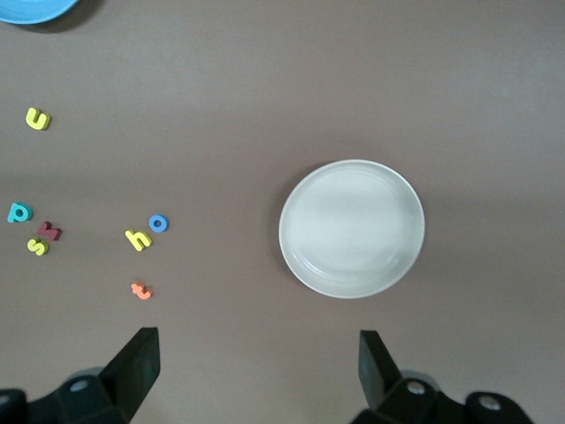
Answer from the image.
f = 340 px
The range from the camera to the spot at pixel x=485, y=46 is 42.8 centimetres.
The z-distance from the camera to the spot at pixel x=122, y=297 is 52.3 centimetres.
The spot at pixel x=334, y=312 sits 52.7 centimetres from the camera.
The distance between the camera and the spot at pixel x=421, y=389 comes out to 10.2 centimetres.
